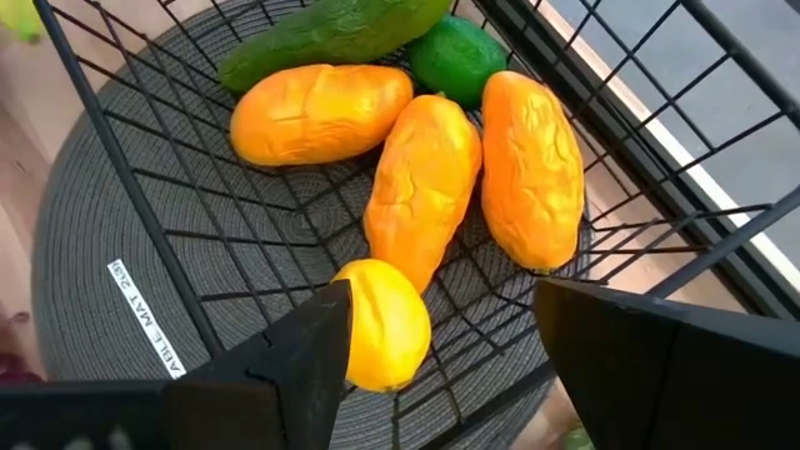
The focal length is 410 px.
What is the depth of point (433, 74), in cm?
25.1
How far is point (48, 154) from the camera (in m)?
0.289
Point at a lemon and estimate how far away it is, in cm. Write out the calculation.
Pixel: (390, 335)
Endpoints: (377, 260), (393, 389)
Apparent size = √((393 − 377)² + (389 − 260)²) = 130 px
Physical size ≈ 6.2 cm
Distance = focal length × physical size ÷ apparent size = 410 × 6.2 ÷ 130 = 19.6 cm
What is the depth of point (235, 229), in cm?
27.3
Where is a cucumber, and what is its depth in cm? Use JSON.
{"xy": [340, 31], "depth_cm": 23.7}
